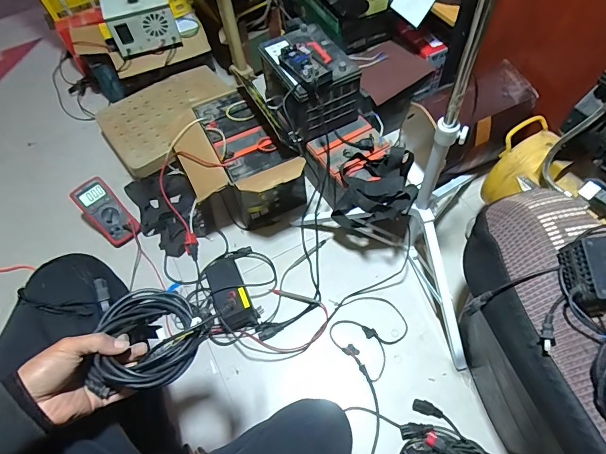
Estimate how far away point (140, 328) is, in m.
0.46
